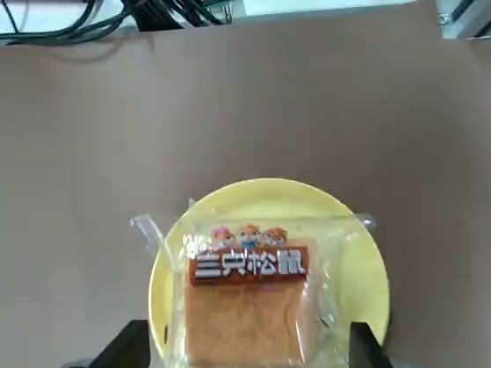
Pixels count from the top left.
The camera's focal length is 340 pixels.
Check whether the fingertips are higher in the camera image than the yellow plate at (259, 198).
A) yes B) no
B
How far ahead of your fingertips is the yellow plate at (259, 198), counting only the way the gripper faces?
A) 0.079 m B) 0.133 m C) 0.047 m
B
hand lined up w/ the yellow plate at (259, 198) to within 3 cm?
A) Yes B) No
B
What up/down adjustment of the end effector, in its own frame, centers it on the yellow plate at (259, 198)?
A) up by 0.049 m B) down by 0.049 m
A
